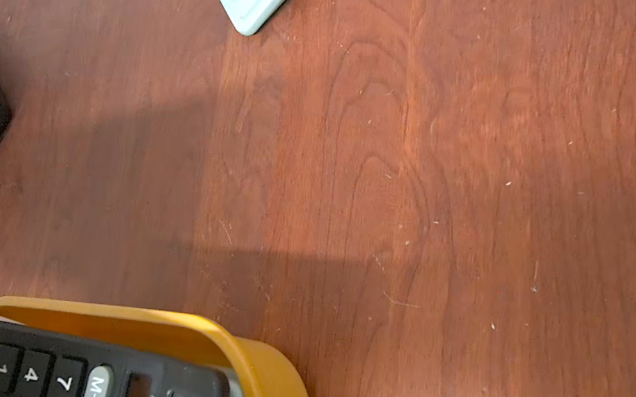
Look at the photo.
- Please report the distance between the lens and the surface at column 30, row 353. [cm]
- The surface at column 30, row 353 sits about 17.9 centimeters away.
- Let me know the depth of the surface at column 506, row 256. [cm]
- The camera is 19.3 centimeters from the surface at column 506, row 256.
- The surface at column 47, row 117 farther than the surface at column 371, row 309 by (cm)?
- My estimate is 21.4 centimeters.
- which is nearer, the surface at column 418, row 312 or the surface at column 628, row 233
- Should be the surface at column 628, row 233.
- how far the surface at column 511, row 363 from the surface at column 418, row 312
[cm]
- ~4.6 centimeters
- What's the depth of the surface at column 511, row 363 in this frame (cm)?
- It's 17.8 centimeters away.
